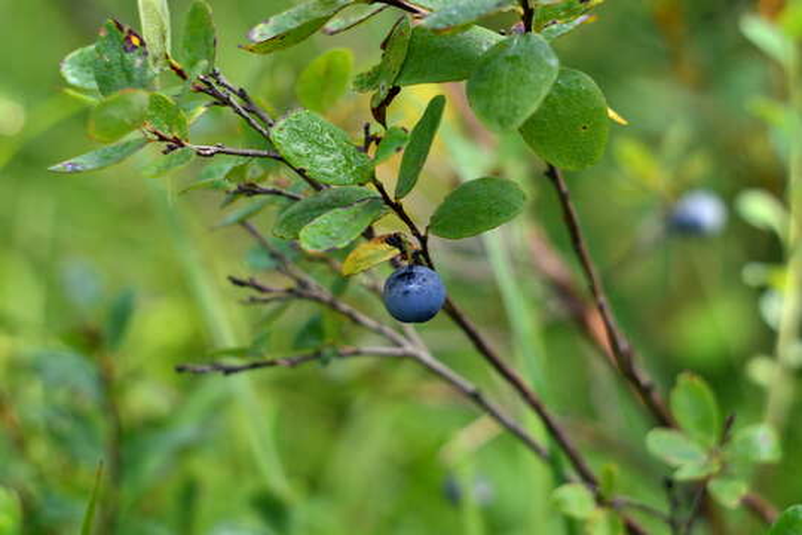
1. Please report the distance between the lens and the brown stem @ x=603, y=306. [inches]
8.8
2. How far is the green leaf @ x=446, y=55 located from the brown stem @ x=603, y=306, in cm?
6.5
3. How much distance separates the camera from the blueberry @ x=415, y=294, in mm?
183
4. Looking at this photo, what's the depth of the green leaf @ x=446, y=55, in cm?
17.6
